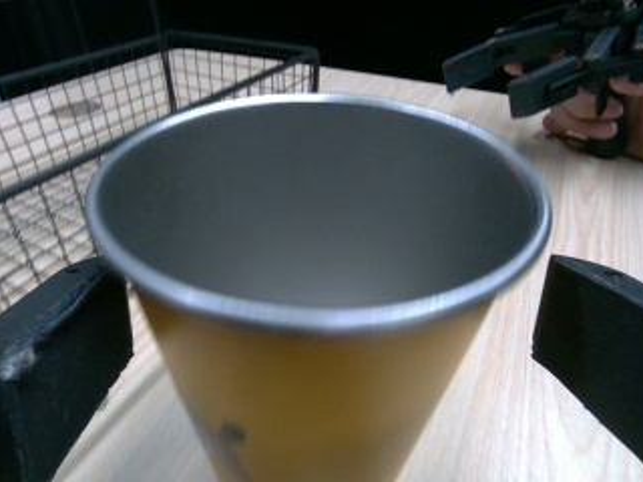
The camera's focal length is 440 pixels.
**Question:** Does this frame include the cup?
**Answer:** Yep.

